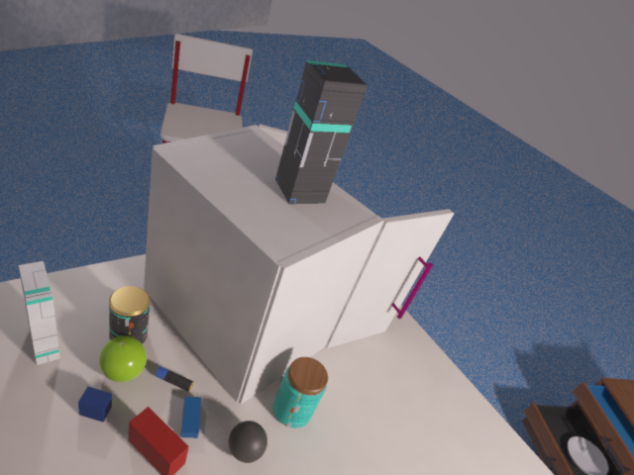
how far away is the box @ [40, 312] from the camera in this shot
Around 733 mm
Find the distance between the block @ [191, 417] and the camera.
Around 805 mm
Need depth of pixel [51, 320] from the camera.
Around 757 mm
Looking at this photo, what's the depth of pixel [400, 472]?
Around 864 mm
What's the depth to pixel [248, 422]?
Around 786 mm
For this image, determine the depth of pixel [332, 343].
Around 1027 mm
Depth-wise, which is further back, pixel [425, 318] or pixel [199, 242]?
Pixel [425, 318]
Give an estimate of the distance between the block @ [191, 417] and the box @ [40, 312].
Around 313 mm
